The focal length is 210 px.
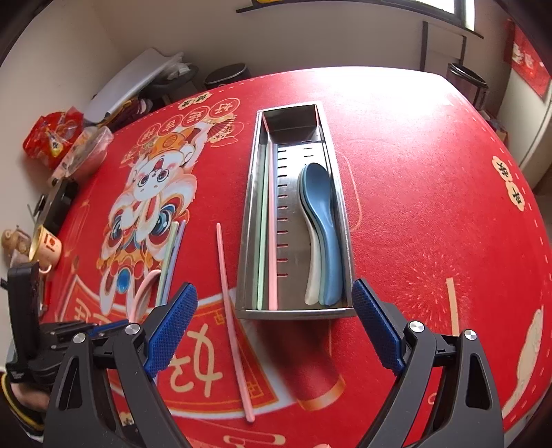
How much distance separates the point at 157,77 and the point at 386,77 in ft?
3.304

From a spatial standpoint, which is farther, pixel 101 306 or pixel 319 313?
pixel 101 306

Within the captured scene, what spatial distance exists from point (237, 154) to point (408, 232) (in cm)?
25.8

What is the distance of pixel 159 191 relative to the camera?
320 mm

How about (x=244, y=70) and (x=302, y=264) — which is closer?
(x=302, y=264)

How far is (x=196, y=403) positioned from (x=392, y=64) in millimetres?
1557

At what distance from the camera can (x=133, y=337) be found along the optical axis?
0.207 feet

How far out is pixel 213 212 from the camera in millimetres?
268

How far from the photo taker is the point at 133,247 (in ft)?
0.908

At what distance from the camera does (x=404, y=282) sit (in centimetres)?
17.7

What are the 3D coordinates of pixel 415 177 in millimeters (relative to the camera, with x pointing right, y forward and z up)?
(184, 224, 67)

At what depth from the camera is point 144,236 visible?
28.1 centimetres

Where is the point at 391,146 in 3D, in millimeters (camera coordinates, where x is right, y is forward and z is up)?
(171, 255, 119)

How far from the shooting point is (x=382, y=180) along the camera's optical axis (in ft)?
0.767

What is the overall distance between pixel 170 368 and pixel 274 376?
0.395 ft

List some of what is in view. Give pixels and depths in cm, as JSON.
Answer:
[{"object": "blue spoon", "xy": [323, 221], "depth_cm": 19.7}, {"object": "steel utensil tray", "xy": [255, 193], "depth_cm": 22.5}, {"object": "loose pink chopstick", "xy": [227, 306], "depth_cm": 20.3}]

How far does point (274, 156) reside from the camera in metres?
0.284
